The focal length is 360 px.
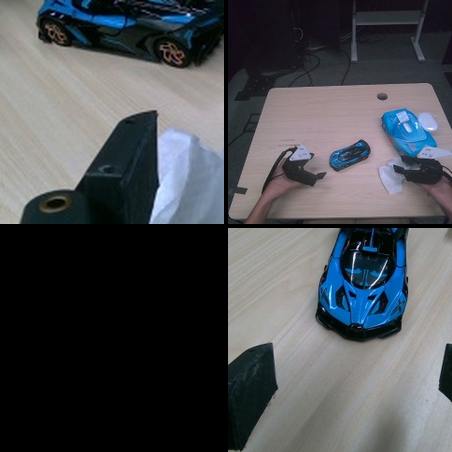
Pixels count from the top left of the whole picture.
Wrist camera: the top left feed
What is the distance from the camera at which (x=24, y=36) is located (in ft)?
0.959

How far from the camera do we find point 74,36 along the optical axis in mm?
255

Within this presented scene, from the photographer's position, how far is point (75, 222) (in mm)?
66

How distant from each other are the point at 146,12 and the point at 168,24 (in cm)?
2.0

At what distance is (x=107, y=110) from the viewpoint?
214 millimetres

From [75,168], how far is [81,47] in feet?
0.325

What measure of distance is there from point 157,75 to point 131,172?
0.499 feet

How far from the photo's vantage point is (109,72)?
0.235 metres

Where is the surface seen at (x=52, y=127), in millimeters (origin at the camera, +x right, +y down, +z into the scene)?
(-32, 9, 220)

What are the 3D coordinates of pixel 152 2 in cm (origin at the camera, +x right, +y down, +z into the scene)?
(2.5, -6.7, 22.3)

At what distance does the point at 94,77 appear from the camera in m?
0.237

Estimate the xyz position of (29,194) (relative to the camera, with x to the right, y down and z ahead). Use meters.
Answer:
(-0.039, 0.041, 0.194)

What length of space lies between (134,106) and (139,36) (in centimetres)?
4.3

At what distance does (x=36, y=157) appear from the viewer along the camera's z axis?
20.9cm

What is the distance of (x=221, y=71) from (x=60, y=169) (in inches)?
4.09

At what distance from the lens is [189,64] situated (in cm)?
21.4

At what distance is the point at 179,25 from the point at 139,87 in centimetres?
4.4

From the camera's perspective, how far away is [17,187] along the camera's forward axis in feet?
0.654
